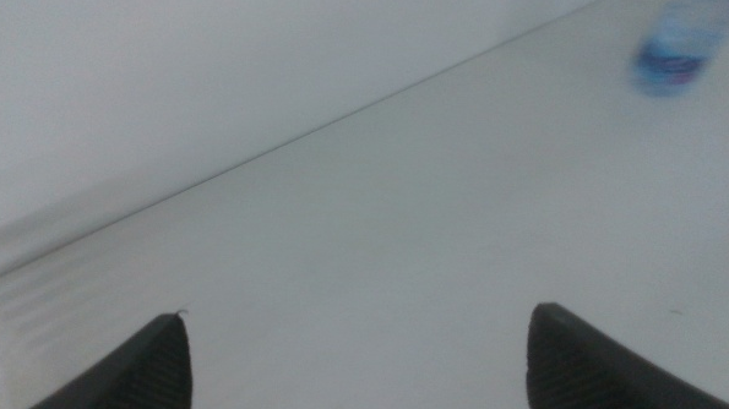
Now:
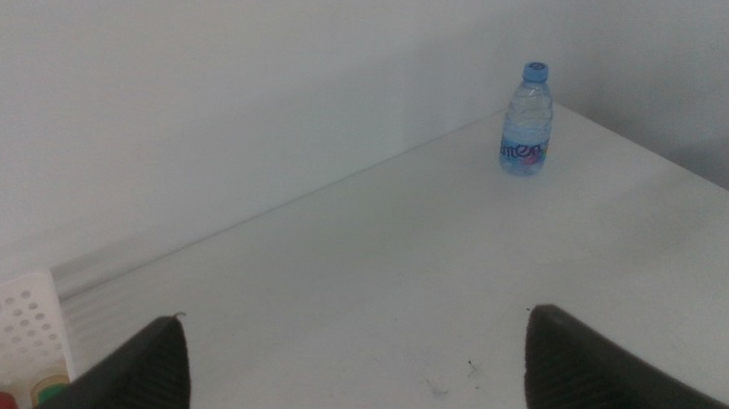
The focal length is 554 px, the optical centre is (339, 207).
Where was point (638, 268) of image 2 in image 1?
out of view
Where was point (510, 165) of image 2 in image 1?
[646, 80]
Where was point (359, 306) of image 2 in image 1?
[446, 297]
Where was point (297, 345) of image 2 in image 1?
[362, 357]
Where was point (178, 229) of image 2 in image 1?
[179, 163]
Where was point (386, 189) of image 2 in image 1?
[469, 109]
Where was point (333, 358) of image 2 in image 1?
[417, 380]
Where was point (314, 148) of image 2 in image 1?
[372, 47]
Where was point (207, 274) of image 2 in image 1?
[225, 234]
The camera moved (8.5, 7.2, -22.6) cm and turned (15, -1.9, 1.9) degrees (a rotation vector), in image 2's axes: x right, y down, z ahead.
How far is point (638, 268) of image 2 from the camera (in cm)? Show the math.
In image 1: out of view, so can't triangulate
Estimated depth ≈ 64.3 cm
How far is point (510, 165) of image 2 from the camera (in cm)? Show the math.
In image 1: (646, 80)
Lens distortion: small
With the camera's turn undone = (646, 80) rotated by (-15, 1.9, -1.9) degrees = (660, 216)
Parallax in x = 660 - 510 = 150 px
Pixels from centre = 660 - 339 = 321 px
Depth = (focal length × move right - pixels from centre × move ahead) / parallax = (554 × 8.5 - 321 × (-22.6)) / 150 = (4709 - (-7254.6)) / 150 = 11963.6 / 150 = 79.8 cm
